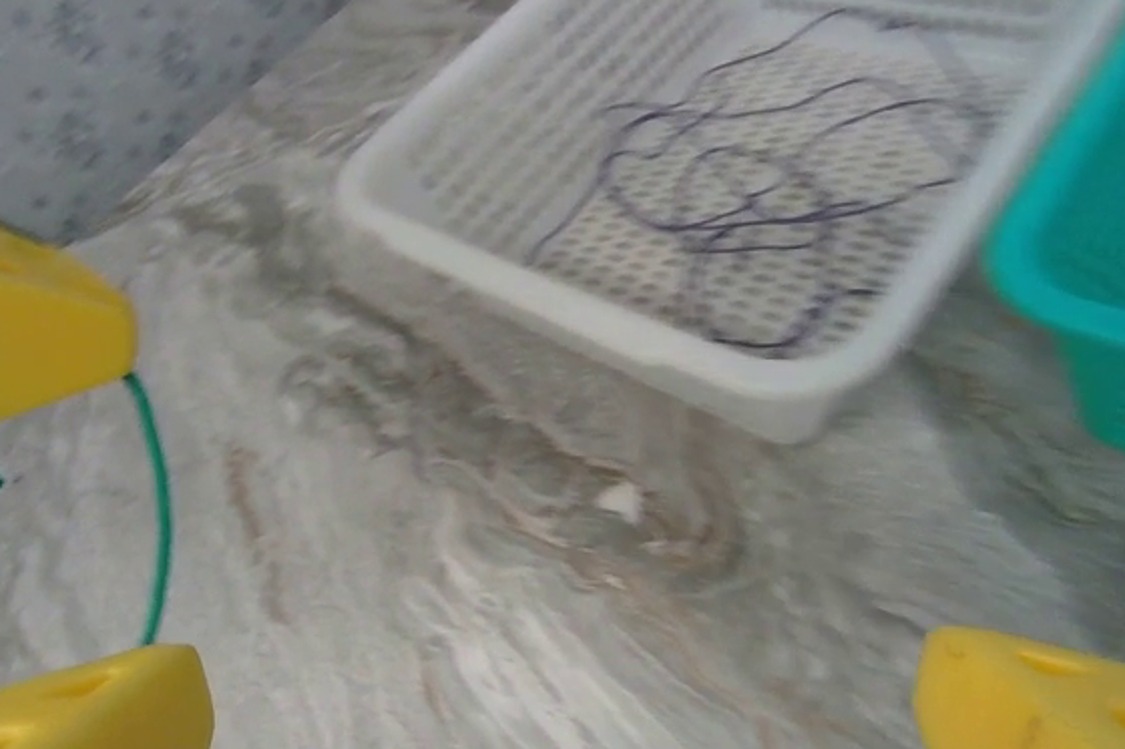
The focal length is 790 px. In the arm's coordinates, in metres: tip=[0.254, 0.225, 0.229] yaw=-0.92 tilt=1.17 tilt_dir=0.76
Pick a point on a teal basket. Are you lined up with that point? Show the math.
Teal basket: pixel (1091, 243)
Going straight down, the gripper lands: below the picture
Offset right in the picture ≈ 0.163 m
Offset up in the picture ≈ 0.180 m
Picture right, in the arm's axes = (cos(yaw), sin(yaw)) = (cos(-0.92), sin(-0.92)) = (0.606, -0.796)
Picture up, in the arm's axes = (-sin(yaw), cos(yaw)) = (0.796, 0.606)
Move = offset right × picture right + offset up × picture up = 0.163 × (0.606, -0.796) + 0.180 × (0.796, 0.606) = (0.242, -0.021) m
New position = tip + move = (0.254, 0.225) + (0.242, -0.021) = (0.496, 0.204) m
Distance to move = √(0.242² + (-0.021)²) = 0.243 m
Lined up (within 0.02 m)? 0.243 ≥ 0.02, so no
